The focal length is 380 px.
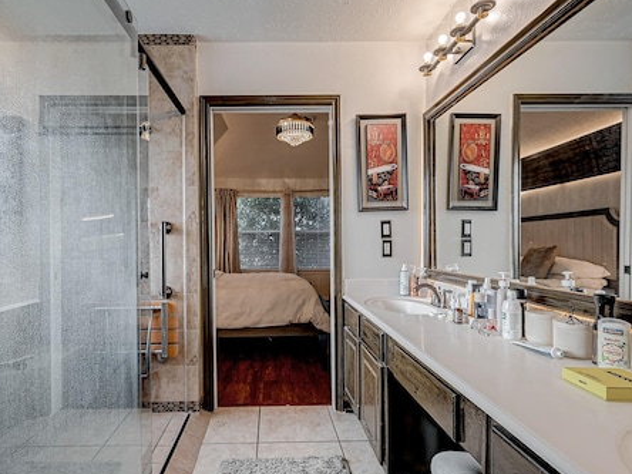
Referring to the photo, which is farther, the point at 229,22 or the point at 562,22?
the point at 229,22

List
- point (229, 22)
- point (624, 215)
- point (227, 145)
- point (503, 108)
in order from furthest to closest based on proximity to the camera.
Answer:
1. point (227, 145)
2. point (229, 22)
3. point (503, 108)
4. point (624, 215)

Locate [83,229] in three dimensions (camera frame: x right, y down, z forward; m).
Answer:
(-0.75, -0.02, 1.14)

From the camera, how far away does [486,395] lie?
1000 mm

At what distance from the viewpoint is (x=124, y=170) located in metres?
1.43

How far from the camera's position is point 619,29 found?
132 centimetres

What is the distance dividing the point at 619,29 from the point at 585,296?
0.87 meters

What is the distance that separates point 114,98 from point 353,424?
90.5 inches

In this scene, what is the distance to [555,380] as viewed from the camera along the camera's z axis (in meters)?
1.12

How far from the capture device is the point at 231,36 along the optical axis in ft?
8.24

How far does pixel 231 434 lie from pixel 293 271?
3.76 meters

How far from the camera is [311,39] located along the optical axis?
2622 mm

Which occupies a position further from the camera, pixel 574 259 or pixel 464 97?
pixel 464 97

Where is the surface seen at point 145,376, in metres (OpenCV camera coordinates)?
(-0.89, 0.72, 1.86)

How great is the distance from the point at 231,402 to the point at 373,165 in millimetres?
1997

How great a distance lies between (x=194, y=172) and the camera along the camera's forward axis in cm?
252

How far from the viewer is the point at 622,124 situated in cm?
129

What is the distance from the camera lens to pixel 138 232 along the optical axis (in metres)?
1.56

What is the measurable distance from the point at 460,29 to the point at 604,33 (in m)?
0.82

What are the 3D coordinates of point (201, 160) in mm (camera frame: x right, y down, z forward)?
(-816, -538, 2578)

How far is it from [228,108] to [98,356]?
76.0 inches

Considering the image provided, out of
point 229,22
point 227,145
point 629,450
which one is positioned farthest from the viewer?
point 227,145

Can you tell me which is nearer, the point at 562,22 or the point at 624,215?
the point at 624,215
